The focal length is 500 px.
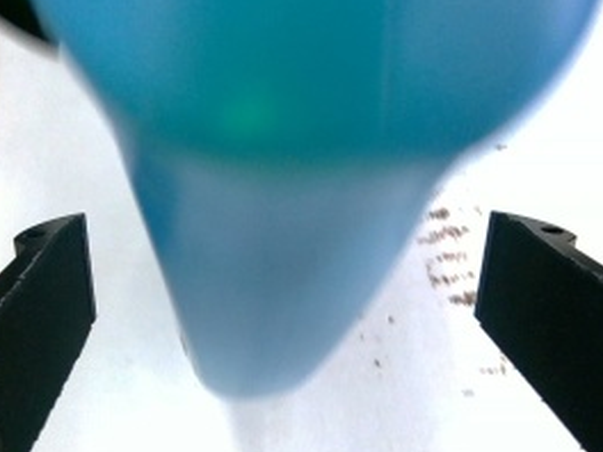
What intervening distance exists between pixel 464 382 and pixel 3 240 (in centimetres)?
22.9

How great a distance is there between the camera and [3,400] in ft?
0.213

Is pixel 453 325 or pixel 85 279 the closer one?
pixel 85 279

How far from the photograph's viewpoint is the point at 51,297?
81mm

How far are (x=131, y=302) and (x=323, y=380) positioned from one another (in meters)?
0.094

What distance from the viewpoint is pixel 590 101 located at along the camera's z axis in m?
0.306

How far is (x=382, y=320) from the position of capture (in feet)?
0.781

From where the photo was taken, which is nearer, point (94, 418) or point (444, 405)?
point (94, 418)

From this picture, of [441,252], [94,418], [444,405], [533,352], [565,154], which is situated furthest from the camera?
[565,154]

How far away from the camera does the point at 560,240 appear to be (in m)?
0.089

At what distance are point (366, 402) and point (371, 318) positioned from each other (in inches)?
1.47

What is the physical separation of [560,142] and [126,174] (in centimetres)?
23.7

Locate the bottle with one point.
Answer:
(298,108)

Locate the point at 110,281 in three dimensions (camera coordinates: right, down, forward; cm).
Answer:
(-9.2, 2.7, 23.0)

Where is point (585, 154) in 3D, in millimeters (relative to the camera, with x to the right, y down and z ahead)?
(152, -39, 290)

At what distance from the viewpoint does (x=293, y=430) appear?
0.215 metres

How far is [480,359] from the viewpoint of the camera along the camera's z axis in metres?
0.237

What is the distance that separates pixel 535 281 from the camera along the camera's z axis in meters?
0.090
